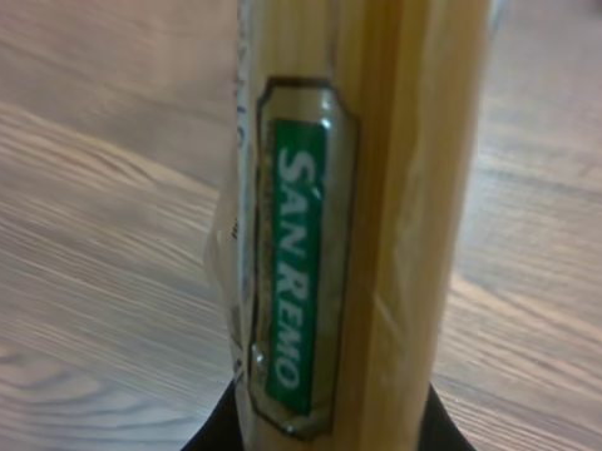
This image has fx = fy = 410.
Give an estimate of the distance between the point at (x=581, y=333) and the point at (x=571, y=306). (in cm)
2.1 cm.
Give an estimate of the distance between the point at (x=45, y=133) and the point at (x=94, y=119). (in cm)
3.5 cm.
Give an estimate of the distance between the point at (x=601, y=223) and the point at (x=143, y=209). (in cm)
31.9 cm.
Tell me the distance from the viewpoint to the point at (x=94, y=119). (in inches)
11.2 in.
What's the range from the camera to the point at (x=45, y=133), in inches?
11.2 in.
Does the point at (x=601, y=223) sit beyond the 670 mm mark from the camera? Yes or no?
No.
